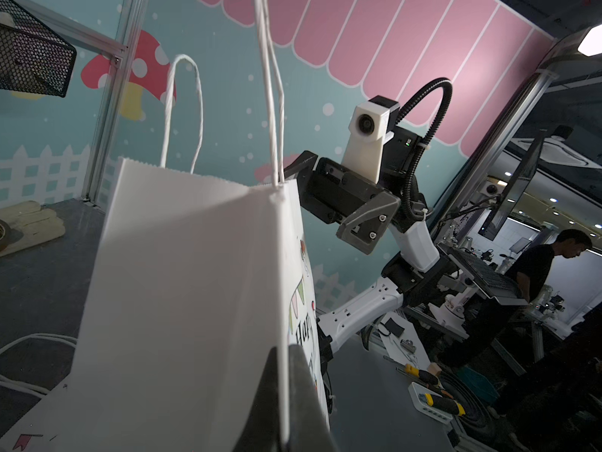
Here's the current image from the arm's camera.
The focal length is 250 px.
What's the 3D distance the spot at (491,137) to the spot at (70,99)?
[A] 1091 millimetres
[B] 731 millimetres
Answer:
A
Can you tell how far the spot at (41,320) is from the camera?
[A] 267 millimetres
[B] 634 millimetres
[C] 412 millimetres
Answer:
C
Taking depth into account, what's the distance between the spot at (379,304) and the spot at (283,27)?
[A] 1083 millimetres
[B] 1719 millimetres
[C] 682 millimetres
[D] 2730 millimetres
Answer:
C
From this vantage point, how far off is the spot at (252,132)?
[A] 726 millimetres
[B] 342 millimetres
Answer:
A
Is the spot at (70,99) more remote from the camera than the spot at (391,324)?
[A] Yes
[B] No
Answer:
B
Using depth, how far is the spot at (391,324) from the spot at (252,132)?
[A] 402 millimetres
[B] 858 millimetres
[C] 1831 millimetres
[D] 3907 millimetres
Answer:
B
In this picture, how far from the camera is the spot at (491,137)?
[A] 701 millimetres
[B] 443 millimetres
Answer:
A
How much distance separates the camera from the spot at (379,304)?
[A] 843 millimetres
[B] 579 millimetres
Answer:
B
